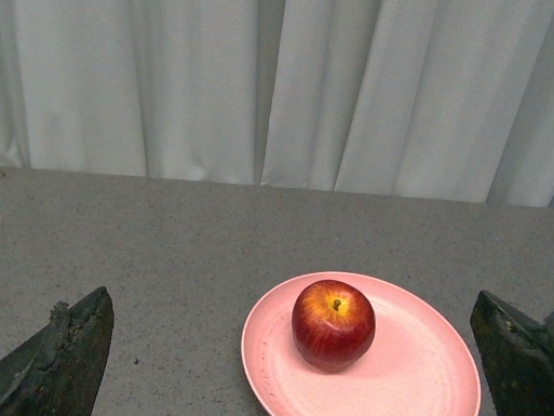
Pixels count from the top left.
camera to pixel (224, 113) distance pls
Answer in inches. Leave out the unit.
26.9
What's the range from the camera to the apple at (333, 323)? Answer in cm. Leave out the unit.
38.8
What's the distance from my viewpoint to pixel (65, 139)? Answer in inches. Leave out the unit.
27.9
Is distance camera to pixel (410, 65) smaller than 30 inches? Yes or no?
yes
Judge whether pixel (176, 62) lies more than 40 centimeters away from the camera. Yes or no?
yes
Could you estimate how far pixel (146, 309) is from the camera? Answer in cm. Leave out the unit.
47.3
